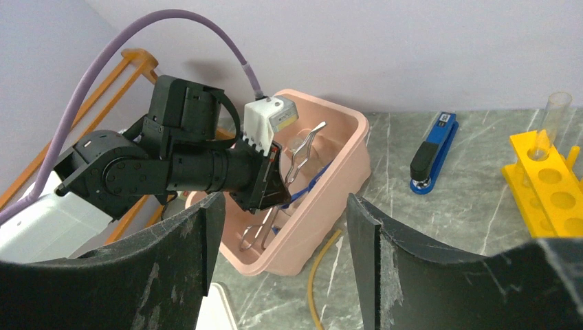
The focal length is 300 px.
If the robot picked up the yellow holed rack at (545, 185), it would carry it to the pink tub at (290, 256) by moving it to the left in the frame.
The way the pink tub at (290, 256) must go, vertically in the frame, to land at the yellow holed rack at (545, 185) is up.
